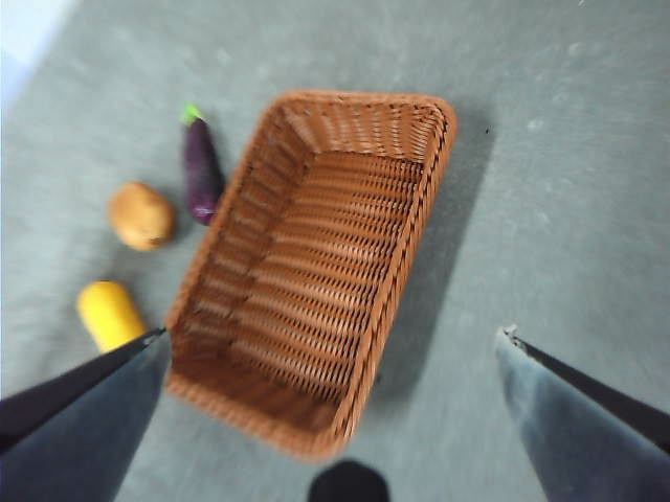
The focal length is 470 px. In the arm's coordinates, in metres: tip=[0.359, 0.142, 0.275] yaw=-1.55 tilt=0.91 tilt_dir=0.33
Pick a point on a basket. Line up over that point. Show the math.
Basket: pixel (280, 318)
Spot straight below the gripper: (467, 437)
Error right in the image ≈ -0.149 m
Error up in the image ≈ 0.100 m
Image right, in the arm's axes = (cos(yaw), sin(yaw)) = (cos(-1.55), sin(-1.55)) = (0.021, -1.000)
Image up, in the arm's axes = (-sin(yaw), cos(yaw)) = (1.000, 0.021)
Move = error right × image right + error up × image up = -0.149 × (0.021, -1.000) + 0.100 × (1.000, 0.021) = (0.097, 0.151) m
Target = tip + move = (0.359, 0.142) + (0.097, 0.151) = (0.456, 0.293) m
Distance to move = √(0.097² + 0.151²) = 0.179 m
Already lined up (within 0.02 m)? 0.179 ≥ 0.02, so no
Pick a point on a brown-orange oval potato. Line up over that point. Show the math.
Brown-orange oval potato: pixel (140, 213)
Spot straight below the gripper: (467, 437)
Error right in the image ≈ -0.303 m
Error up in the image ≈ 0.221 m
Image right, in the arm's axes = (cos(yaw), sin(yaw)) = (cos(-1.55), sin(-1.55)) = (0.021, -1.000)
Image up, in the arm's axes = (-sin(yaw), cos(yaw)) = (1.000, 0.021)
Move = error right × image right + error up × image up = -0.303 × (0.021, -1.000) + 0.221 × (1.000, 0.021) = (0.215, 0.308) m
Target = tip + move = (0.359, 0.142) + (0.215, 0.308) = (0.574, 0.450) m
Distance to move = √(0.215² + 0.308²) = 0.376 m
Already lined up (within 0.02 m)? 0.376 ≥ 0.02, so no
